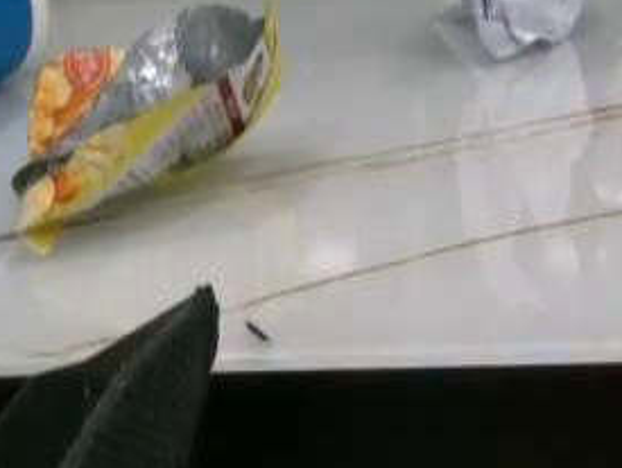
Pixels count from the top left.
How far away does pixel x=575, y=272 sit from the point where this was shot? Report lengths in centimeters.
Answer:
21
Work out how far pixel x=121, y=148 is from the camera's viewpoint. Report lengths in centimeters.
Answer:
25
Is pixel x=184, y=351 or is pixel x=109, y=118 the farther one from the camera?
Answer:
pixel x=109, y=118
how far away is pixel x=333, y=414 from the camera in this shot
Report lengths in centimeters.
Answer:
20
